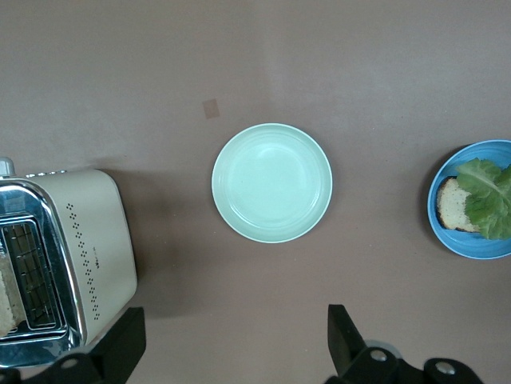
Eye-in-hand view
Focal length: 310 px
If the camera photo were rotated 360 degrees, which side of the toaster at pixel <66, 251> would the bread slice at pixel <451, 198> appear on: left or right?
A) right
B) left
A)
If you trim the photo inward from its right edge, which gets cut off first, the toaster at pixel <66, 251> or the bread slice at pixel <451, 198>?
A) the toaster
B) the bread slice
B)
